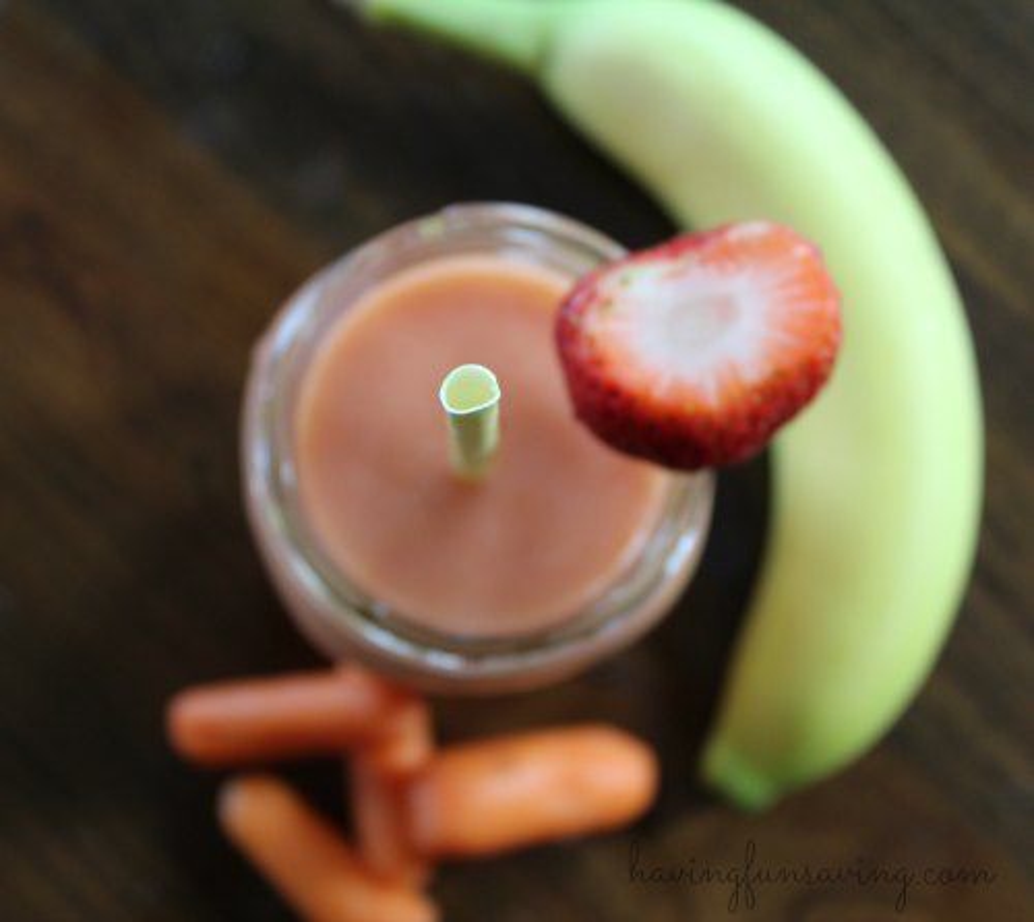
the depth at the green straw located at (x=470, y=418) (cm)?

27.2 centimetres.

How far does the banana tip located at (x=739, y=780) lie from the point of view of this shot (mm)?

360 millimetres.

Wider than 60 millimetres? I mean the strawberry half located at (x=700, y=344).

No.

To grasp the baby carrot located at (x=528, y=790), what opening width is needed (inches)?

0.8 inches.

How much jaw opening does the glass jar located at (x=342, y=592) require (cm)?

7.5 centimetres.

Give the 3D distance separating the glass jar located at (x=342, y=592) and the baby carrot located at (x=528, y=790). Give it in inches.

2.3 inches.

